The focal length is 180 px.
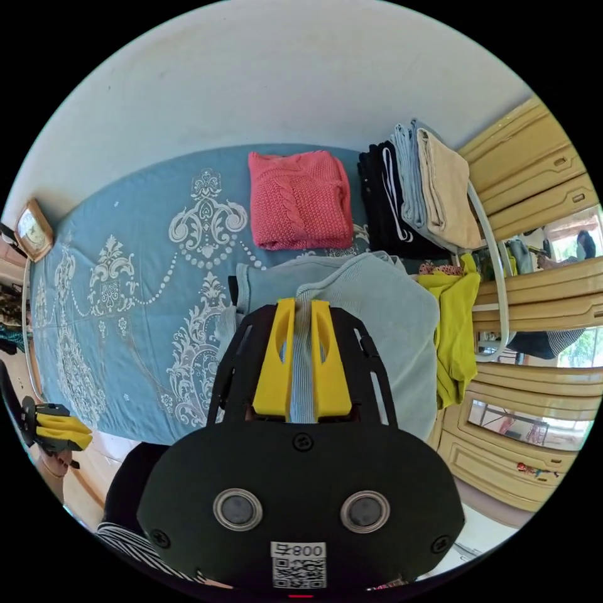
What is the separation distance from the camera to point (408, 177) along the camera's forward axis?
0.37 metres

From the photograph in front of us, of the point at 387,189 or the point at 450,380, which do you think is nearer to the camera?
the point at 450,380

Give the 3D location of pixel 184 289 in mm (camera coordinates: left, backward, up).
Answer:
(349, -445, 48)

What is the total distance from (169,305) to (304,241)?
0.44 metres

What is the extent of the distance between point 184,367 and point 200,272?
0.28 m

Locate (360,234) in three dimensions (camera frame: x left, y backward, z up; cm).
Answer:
(-19.5, -56.5, 24.9)

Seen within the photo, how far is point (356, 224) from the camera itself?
1.855ft

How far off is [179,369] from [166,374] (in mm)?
52

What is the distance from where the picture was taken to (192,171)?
1.533 ft

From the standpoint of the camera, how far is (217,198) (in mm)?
482

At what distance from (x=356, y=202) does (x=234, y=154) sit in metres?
0.52

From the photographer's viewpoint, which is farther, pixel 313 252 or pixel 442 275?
pixel 313 252

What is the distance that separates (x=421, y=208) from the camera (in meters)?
0.35

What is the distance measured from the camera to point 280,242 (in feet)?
1.50

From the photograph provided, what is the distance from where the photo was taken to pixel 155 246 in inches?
17.04

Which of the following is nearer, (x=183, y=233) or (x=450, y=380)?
(x=450, y=380)

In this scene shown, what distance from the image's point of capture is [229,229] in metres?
0.48

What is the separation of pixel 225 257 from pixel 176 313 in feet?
0.72

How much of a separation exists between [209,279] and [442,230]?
0.64 m

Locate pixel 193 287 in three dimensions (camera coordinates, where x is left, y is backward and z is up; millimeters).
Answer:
(323, -451, 55)

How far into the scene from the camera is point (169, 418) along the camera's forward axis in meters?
0.39
